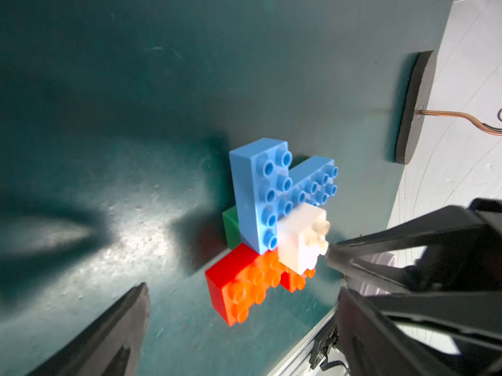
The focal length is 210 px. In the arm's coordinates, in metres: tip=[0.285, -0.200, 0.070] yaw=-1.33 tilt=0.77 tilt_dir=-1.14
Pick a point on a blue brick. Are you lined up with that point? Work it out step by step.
Blue brick: pixel (260, 161)
Where the gripper would land if it went straight down: (181, 243)
Error right in the image ~ 0.029 m
Error up in the image ~ 0.054 m
Image right, in the arm's axes = (cos(yaw), sin(yaw)) = (cos(-1.33), sin(-1.33)) = (0.238, -0.971)
Image up, in the arm's axes = (-sin(yaw), cos(yaw)) = (0.971, 0.238)
Move = error right * image right + error up * image up = 0.029 * (0.238, -0.971) + 0.054 * (0.971, 0.238) = (0.059, -0.015) m
New position = tip + move = (0.285, -0.200) + (0.059, -0.015) = (0.344, -0.215) m
Length of the move = sqrt(0.059**2 + (-0.015)**2) = 0.061 m
Lined up (within 0.02 m)? 0.061 >= 0.02, so no
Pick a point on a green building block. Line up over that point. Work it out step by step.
Green building block: pixel (229, 216)
Where the gripper would land if it went straight down: (181, 243)
Error right in the image ~ 0.034 m
Error up in the image ~ 0.009 m
Image right, in the arm's axes = (cos(yaw), sin(yaw)) = (cos(-1.33), sin(-1.33)) = (0.238, -0.971)
Image up, in the arm's axes = (-sin(yaw), cos(yaw)) = (0.971, 0.238)
Move = error right * image right + error up * image up = 0.034 * (0.238, -0.971) + 0.009 * (0.971, 0.238) = (0.017, -0.031) m
New position = tip + move = (0.285, -0.200) + (0.017, -0.031) = (0.302, -0.231) m
Length of the move = sqrt(0.017**2 + (-0.031)**2) = 0.035 m
Lined up before the move (within 0.02 m)? 0.035 >= 0.02, so no
